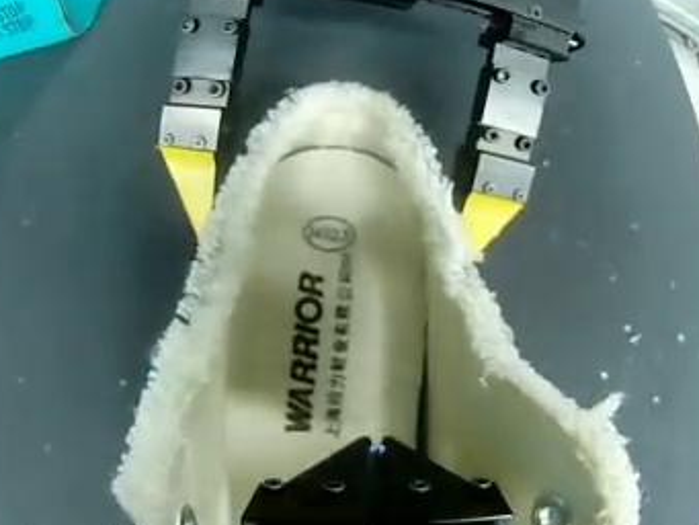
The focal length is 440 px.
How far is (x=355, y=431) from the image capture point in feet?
0.440

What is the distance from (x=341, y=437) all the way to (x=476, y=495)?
6.4cm

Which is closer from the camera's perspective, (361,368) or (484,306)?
(484,306)

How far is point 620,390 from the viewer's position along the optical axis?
17.5 centimetres

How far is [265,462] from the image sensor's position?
0.422 feet

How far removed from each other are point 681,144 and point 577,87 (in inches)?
3.80

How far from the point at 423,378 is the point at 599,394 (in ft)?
0.337

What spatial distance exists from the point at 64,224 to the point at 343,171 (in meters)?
0.115

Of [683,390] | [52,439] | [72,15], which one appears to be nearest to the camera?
[52,439]

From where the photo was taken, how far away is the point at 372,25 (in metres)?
0.193

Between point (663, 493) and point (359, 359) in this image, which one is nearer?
point (359, 359)

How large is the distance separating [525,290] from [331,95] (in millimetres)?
114

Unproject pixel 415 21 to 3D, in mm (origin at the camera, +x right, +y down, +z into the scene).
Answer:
(32, -125, 198)

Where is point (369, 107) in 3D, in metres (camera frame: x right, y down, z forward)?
(0.006, -0.049, 0.130)

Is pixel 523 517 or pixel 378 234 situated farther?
pixel 378 234

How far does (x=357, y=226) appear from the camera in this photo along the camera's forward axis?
0.462ft

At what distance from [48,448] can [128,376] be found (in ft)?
0.165

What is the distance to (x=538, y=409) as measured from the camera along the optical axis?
0.260 feet

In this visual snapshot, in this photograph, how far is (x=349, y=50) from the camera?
18.7 centimetres

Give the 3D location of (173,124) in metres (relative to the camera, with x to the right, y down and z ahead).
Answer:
(-0.054, -0.043, 0.121)

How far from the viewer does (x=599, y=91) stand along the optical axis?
21.4cm

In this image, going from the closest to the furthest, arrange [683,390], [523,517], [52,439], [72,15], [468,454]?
[523,517]
[468,454]
[52,439]
[72,15]
[683,390]

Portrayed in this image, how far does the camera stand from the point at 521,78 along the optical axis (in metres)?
0.124
